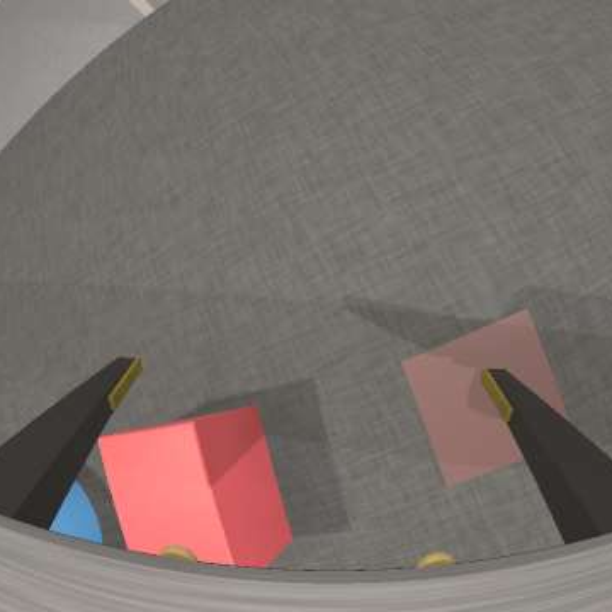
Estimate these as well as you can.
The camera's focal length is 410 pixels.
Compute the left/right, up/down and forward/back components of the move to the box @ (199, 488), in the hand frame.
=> Move 4.4 cm to the left, 5.6 cm down and 0.2 cm forward.
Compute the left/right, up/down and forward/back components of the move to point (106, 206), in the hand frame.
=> Move 14.3 cm to the left, 3.0 cm up and 15.5 cm forward.
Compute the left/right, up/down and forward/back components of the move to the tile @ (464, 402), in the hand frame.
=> Move 6.7 cm to the right, 4.2 cm down and 3.9 cm forward.
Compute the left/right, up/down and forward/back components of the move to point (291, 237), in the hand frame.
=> Move 1.2 cm to the left, 1.7 cm up and 10.1 cm forward.
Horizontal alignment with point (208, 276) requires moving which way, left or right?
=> Point (208, 276)? left.
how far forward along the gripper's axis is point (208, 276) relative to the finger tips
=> 10.5 cm in the pointing direction.
